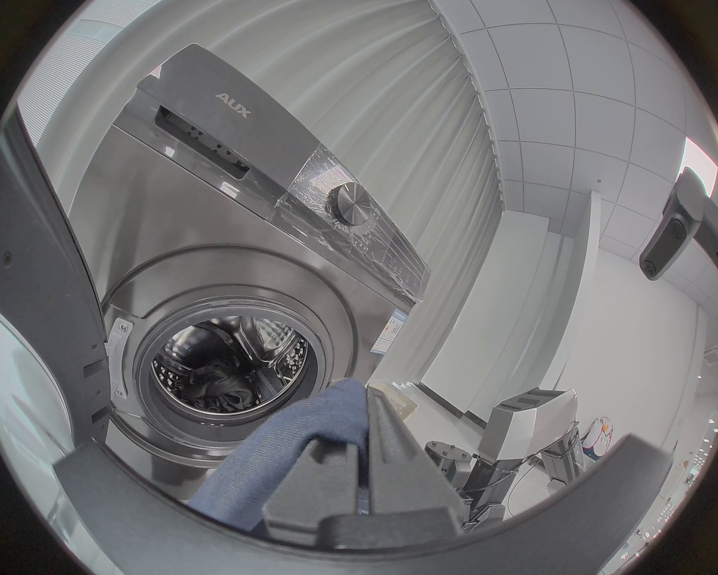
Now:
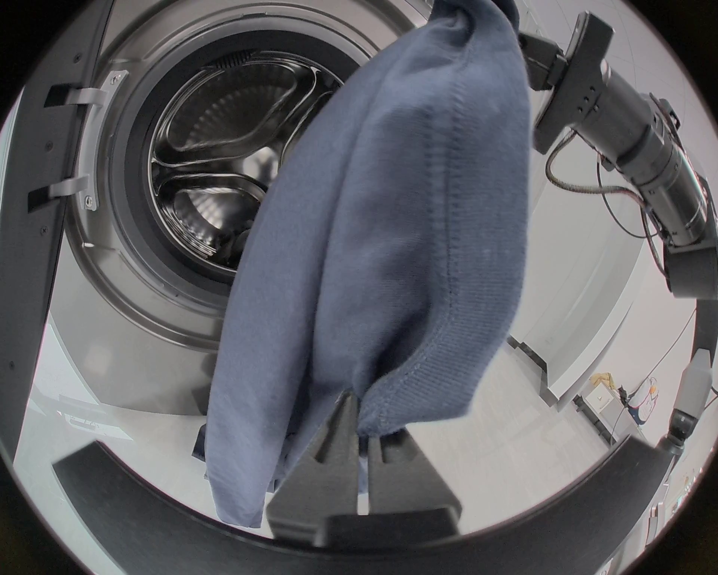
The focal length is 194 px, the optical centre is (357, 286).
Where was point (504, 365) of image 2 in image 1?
[446, 439]
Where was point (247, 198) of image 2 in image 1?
[213, 335]
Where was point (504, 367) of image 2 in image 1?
[446, 441]
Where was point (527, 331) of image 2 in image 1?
[470, 401]
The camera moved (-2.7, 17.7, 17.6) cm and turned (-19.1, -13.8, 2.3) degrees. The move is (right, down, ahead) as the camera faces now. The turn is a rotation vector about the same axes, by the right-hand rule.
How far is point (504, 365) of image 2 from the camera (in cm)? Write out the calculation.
Same point in image 1: (446, 439)
Lens distortion: too large to triangulate
Estimated depth: about 123.0 cm
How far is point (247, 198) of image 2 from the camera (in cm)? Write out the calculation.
Same point in image 1: (213, 335)
Lens distortion: too large to triangulate
Estimated depth: about 38.1 cm
